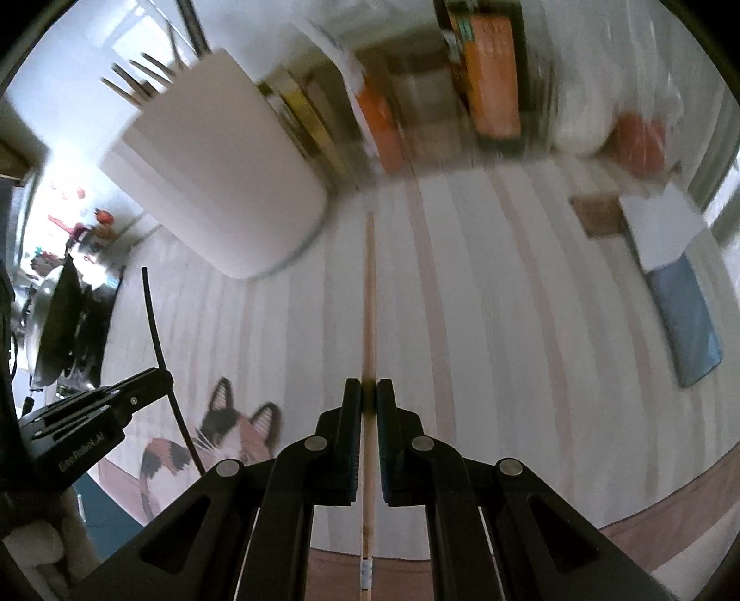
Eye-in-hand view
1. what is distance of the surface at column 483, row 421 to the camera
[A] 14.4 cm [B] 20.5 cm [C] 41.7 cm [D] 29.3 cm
[A]
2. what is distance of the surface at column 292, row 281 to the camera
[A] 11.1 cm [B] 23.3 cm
[B]
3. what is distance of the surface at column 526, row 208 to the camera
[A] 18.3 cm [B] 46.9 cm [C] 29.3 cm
[A]
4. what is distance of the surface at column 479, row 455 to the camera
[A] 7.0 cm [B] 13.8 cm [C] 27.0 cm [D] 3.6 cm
[B]
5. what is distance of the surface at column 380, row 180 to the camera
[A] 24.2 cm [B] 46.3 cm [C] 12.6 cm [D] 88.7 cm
[A]
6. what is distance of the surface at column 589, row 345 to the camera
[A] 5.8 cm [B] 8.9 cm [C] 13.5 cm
[C]
